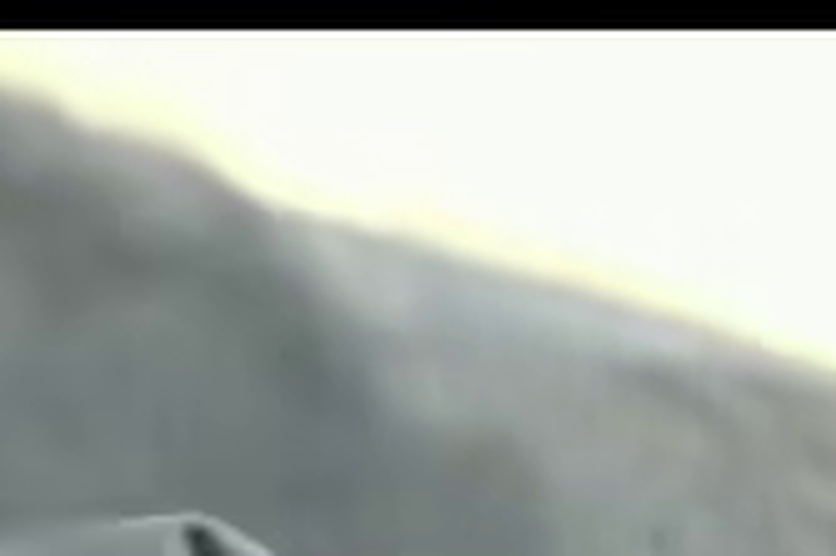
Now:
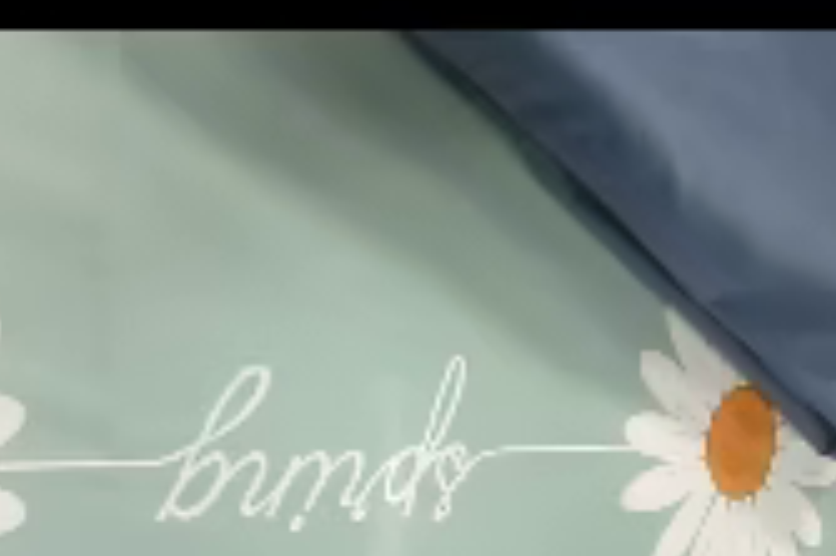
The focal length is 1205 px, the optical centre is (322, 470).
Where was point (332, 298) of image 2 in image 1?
out of view
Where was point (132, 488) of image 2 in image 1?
out of view
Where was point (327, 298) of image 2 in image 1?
out of view
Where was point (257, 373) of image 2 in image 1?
out of view
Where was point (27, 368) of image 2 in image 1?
out of view
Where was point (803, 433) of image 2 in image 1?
out of view
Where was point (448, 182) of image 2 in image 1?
out of view
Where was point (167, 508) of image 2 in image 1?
out of view
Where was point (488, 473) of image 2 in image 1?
out of view
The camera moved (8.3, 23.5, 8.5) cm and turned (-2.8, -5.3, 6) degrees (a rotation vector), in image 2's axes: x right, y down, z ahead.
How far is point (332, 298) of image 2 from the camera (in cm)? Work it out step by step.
In image 1: out of view, so can't triangulate
Estimated depth: about 30.3 cm
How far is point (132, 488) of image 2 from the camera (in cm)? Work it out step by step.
In image 1: out of view, so can't triangulate
Estimated depth: about 27.6 cm
